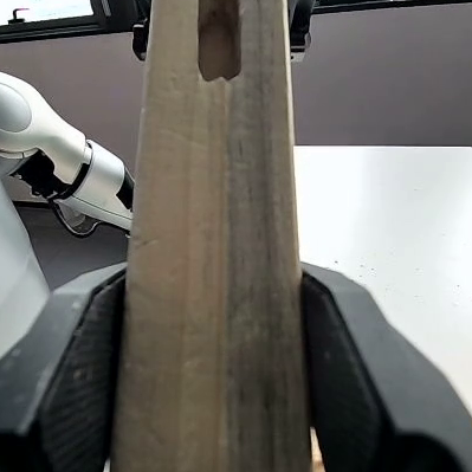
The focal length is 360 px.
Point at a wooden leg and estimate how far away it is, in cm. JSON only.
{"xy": [212, 428], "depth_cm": 7.6}
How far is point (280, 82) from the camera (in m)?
0.103
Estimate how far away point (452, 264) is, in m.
0.499
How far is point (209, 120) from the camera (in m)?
0.099
